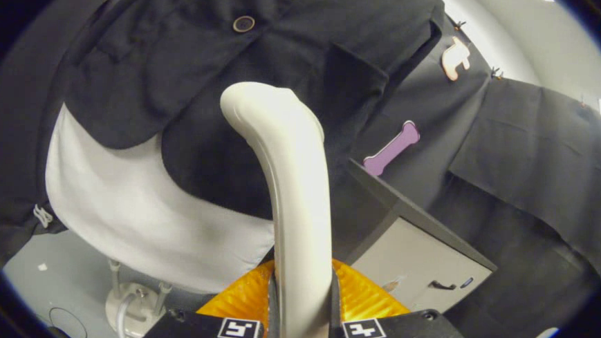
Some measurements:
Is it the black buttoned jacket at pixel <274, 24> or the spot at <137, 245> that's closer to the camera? black buttoned jacket at pixel <274, 24>
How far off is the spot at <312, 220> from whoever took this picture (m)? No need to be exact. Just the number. 0.11
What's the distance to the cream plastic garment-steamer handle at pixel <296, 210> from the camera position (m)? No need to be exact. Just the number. 0.11
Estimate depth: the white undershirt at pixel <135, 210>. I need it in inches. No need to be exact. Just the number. 8
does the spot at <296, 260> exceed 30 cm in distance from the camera No.
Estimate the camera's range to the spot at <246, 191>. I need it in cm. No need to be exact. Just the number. 22
